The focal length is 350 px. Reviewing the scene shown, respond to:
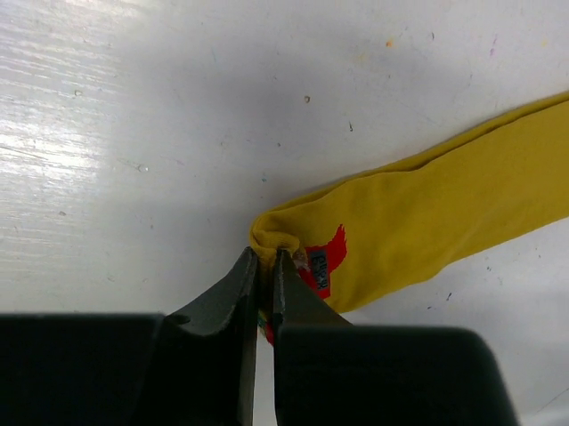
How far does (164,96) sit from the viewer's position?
134 mm

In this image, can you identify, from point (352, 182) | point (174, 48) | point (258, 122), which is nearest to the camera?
point (174, 48)

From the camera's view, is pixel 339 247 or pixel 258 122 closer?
pixel 258 122

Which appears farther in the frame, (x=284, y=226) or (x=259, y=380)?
(x=284, y=226)

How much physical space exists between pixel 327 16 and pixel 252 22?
31 mm

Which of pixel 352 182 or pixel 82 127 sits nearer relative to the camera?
pixel 82 127

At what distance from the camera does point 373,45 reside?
0.150 meters

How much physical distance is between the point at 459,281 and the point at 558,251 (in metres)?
0.087

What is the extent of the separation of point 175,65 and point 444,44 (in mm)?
120

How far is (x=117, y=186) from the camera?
0.142 m

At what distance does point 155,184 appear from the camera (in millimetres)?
147

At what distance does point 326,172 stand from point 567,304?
0.266 meters

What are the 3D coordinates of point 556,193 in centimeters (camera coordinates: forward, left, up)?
(21.5, -16.9, 1.2)

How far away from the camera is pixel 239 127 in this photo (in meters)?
0.147

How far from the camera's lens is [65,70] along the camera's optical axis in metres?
0.121

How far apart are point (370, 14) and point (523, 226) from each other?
6.51 inches

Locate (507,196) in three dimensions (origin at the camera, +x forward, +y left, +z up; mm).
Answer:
(201, -129, 10)

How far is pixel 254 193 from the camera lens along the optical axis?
16.2 centimetres

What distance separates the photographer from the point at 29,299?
151 millimetres

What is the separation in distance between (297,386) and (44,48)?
138 millimetres

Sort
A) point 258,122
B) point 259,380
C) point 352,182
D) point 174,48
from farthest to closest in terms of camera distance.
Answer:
point 352,182 > point 258,122 > point 174,48 > point 259,380

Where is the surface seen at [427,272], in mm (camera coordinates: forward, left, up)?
(210, -87, -36)

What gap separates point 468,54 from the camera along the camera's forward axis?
6.51 inches
